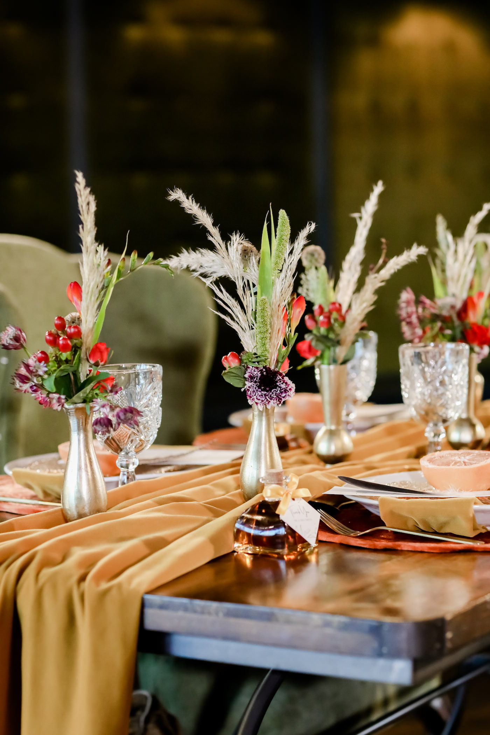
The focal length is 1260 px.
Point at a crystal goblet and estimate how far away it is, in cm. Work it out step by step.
Location: (142, 400)
Edge pixels: (125, 483), (141, 363)
Size in the image = √((141 - 125)² + (483 - 363)²) = 121 px
True size ≈ 16.5 cm
Distance = focal length × true size / size in the image = 1260 × 16.5 / 121 = 171.8 cm
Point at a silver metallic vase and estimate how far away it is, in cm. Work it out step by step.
Location: (82, 469)
Edge pixels: (78, 405), (84, 517)
Size in the image = √((84 - 78)² + (517 - 405)²) = 112 px
True size ≈ 13.7 cm
Distance = focal length × true size / size in the image = 1260 × 13.7 / 112 = 154.1 cm
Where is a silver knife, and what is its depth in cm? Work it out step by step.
Location: (380, 487)
Edge pixels: (338, 478), (429, 495)
Size in the image = √((429 - 338)² + (495 - 478)²) = 93 px
True size ≈ 11.5 cm
Distance = focal length × true size / size in the image = 1260 × 11.5 / 93 = 155.8 cm
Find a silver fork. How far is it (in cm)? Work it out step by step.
Location: (354, 533)
Edge pixels: (323, 522), (483, 542)
Size in the image = √((483 - 323)² + (542 - 522)²) = 161 px
True size ≈ 19.0 cm
Distance = focal length × true size / size in the image = 1260 × 19.0 / 161 = 148.7 cm
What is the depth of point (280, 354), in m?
1.608
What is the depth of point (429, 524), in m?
1.457
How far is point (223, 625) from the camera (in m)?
1.241
